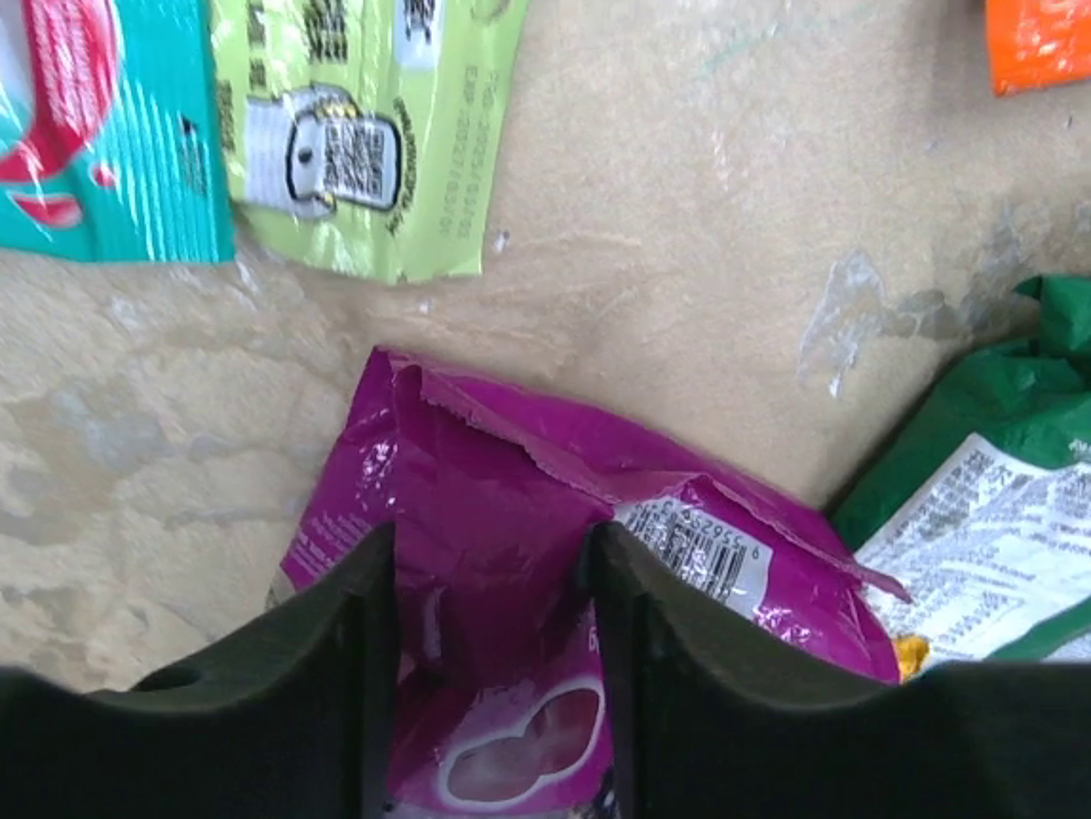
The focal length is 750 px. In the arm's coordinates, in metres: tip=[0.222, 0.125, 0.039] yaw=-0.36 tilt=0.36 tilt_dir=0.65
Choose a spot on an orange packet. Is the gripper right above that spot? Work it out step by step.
Orange packet: at (1044, 31)
Going straight down, the gripper lands at: (499, 533)
Offset right in the picture: about 0.096 m
Offset up in the picture: about 0.085 m
Picture right, in the arm's axes = (cos(yaw), sin(yaw)) = (cos(-0.36), sin(-0.36)) = (0.936, -0.352)
Picture up, in the arm's axes = (-sin(yaw), cos(yaw)) = (0.352, 0.936)
Move = offset right * picture right + offset up * picture up = 0.096 * (0.936, -0.352) + 0.085 * (0.352, 0.936) = (0.120, 0.046) m
Goal = tip + move = (0.222, 0.125) + (0.120, 0.046) = (0.342, 0.171) m
Distance to move = sqrt(0.120^2 + 0.046^2) = 0.129 m
Lined up (within 0.02 m)? 0.129 >= 0.02, so no
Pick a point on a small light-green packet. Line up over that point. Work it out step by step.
Small light-green packet: at (363, 97)
Going straight down, the gripper lands at: (499, 533)
Offset right in the picture: about -0.018 m
Offset up in the picture: about 0.079 m
Picture right, in the arm's axes = (cos(yaw), sin(yaw)) = (cos(-0.36), sin(-0.36)) = (0.936, -0.352)
Picture up, in the arm's axes = (-sin(yaw), cos(yaw)) = (0.352, 0.936)
Move = offset right * picture right + offset up * picture up = -0.018 * (0.936, -0.352) + 0.079 * (0.352, 0.936) = (0.011, 0.080) m
Goal = tip + move = (0.222, 0.125) + (0.011, 0.080) = (0.233, 0.205) m
Distance to move = sqrt(0.011^2 + 0.080^2) = 0.081 m
Lined up already (within 0.02 m)? 0.081 >= 0.02, so no
